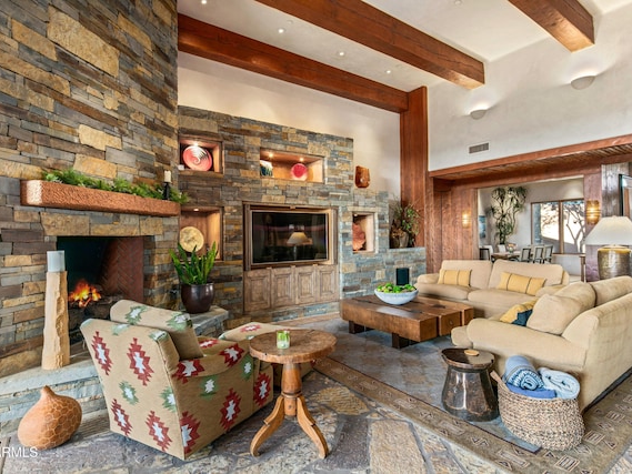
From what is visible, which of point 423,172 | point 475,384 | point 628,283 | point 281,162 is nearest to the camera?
point 475,384

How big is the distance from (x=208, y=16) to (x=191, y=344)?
485 cm

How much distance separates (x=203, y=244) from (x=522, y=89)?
6.03 metres

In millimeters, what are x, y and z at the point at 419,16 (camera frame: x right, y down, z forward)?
(1525, -3271, 5325)

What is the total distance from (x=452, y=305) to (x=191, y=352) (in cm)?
334

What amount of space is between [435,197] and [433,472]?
7.33m

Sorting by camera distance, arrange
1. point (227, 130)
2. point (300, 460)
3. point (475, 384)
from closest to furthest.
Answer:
point (300, 460) < point (475, 384) < point (227, 130)

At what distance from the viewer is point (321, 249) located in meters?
6.20

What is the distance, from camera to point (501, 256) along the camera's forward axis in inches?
402

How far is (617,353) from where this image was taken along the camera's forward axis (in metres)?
2.83

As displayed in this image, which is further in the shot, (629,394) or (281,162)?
(281,162)

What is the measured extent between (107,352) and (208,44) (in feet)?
15.4

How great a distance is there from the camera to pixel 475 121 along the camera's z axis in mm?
7076

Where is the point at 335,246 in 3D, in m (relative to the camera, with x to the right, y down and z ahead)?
(0.35, 0.17, 6.26)

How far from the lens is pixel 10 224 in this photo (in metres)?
2.48

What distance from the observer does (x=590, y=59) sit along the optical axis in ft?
18.0

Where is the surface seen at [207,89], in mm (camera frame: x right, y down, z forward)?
(-1688, -2287, 5544)

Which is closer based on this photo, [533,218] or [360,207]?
[360,207]

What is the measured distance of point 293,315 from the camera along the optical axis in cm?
568

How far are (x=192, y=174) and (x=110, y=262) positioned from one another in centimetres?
169

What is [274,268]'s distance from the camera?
5651mm

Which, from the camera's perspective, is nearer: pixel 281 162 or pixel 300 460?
pixel 300 460

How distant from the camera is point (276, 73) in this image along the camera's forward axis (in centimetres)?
606
